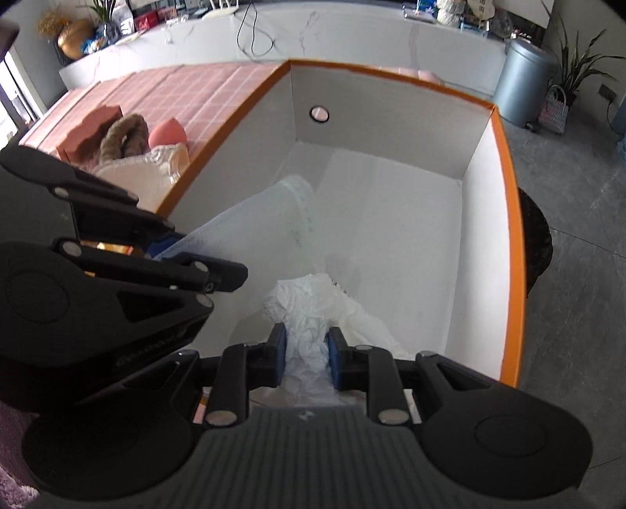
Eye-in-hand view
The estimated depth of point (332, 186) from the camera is 12.5 inches.
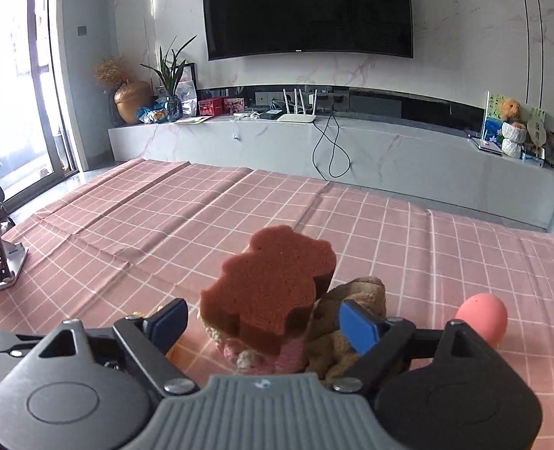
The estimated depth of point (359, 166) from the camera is 53.9 inches.
